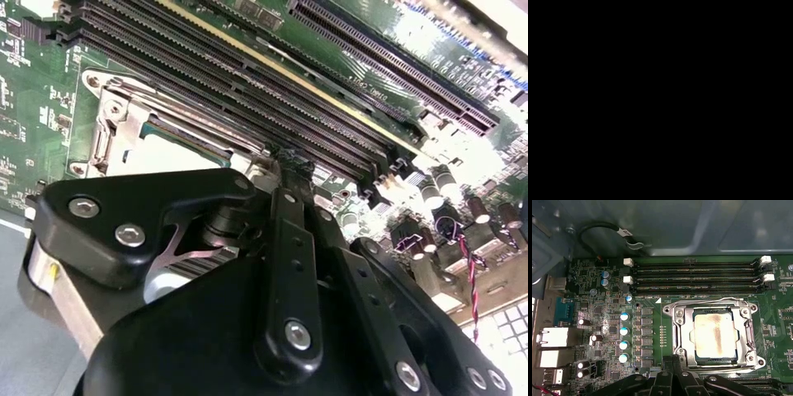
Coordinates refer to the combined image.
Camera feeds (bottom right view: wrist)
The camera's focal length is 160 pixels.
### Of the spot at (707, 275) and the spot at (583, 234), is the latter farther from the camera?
no

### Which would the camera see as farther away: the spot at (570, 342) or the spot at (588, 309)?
the spot at (588, 309)

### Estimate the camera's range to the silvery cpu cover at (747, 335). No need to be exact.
around 6 in

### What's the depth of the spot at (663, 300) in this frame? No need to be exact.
around 7 in

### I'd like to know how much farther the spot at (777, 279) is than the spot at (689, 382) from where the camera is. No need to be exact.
around 3 in

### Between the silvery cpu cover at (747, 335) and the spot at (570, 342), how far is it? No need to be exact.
around 7 in

